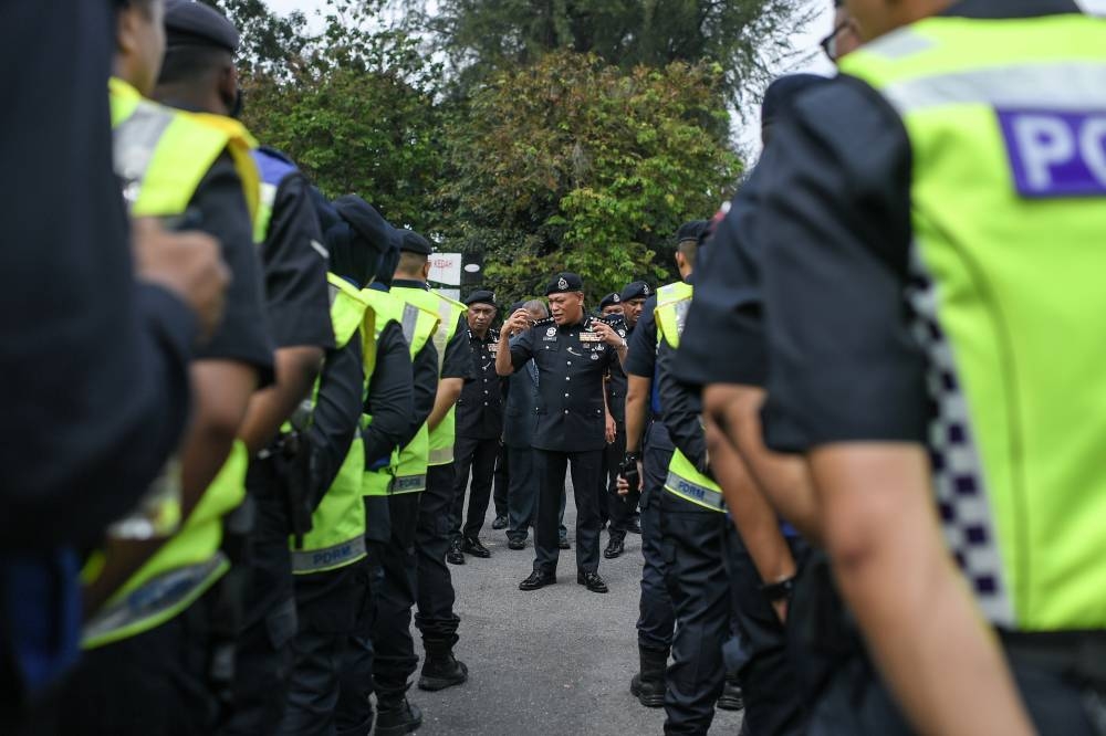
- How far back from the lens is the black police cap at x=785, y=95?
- 412.1 centimeters
